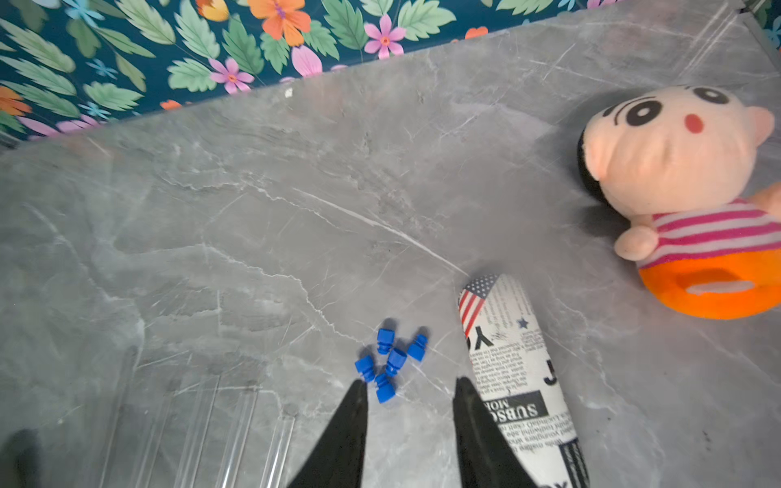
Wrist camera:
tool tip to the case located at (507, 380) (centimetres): 14.3
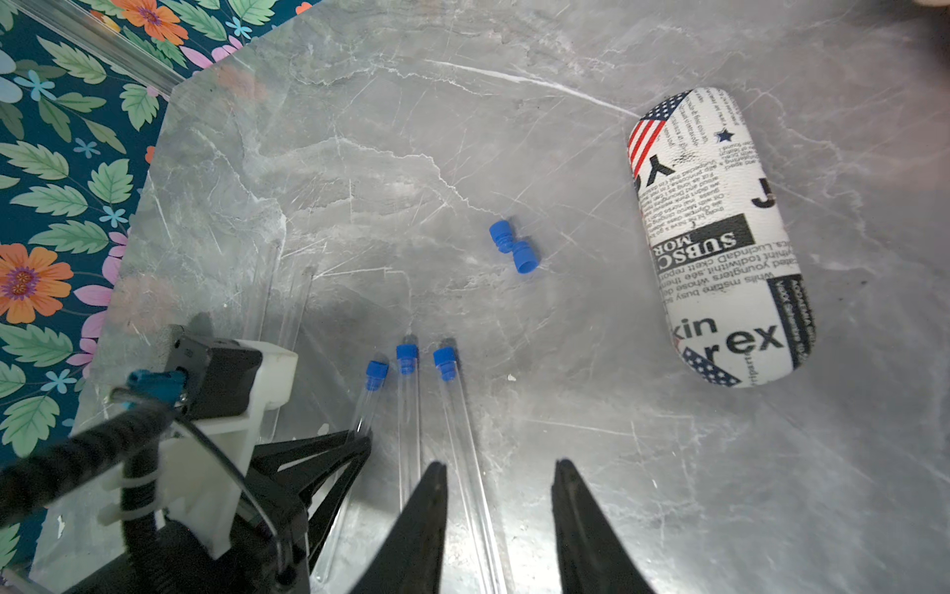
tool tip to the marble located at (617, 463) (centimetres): 13.0
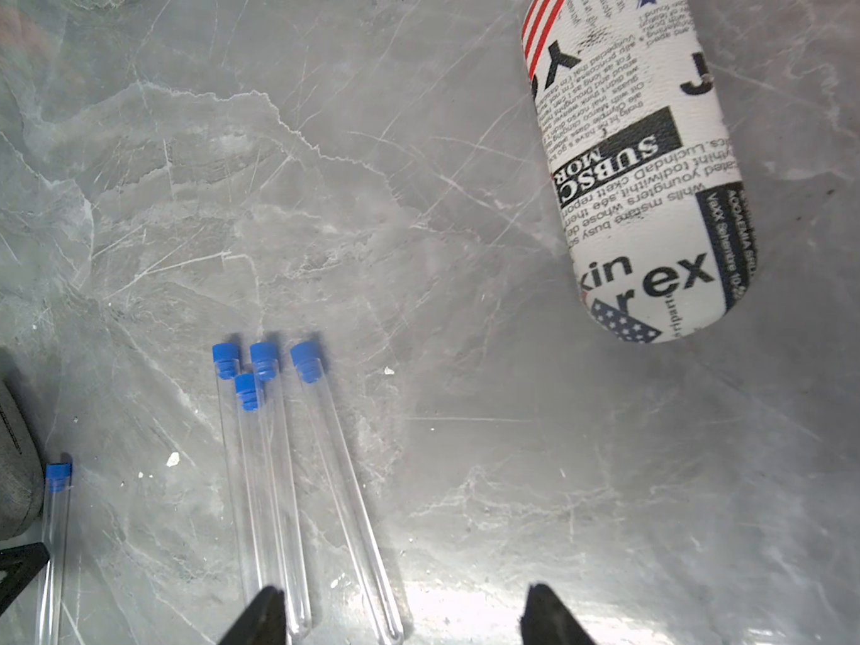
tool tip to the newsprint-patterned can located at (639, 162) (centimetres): 16.3
